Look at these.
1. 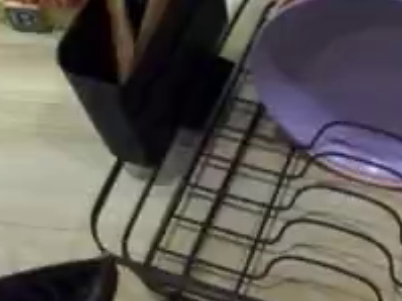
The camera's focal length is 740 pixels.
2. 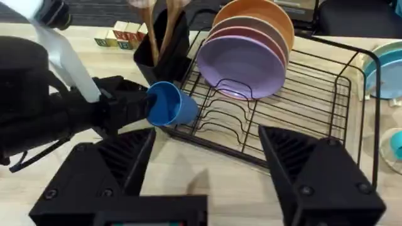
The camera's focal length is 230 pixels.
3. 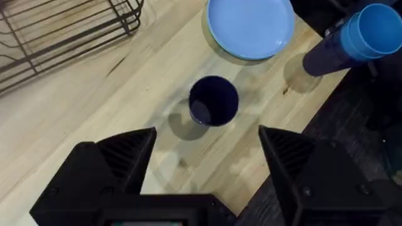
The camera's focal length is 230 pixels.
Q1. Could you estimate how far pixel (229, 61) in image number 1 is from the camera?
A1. Around 0.573 meters

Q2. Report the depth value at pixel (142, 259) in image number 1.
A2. Around 0.526 meters

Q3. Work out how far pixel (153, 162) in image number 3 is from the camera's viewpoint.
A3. Around 0.407 meters

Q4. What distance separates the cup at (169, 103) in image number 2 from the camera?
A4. Around 0.442 meters

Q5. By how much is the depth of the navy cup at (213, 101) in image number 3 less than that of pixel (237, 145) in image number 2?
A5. 0.068 meters

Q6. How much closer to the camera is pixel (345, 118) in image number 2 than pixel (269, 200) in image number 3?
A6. 0.824 meters

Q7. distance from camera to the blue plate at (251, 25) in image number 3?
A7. Around 0.461 meters

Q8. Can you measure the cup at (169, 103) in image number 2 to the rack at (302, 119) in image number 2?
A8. Around 0.293 meters

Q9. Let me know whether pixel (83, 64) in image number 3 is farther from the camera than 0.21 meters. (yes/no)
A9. Yes

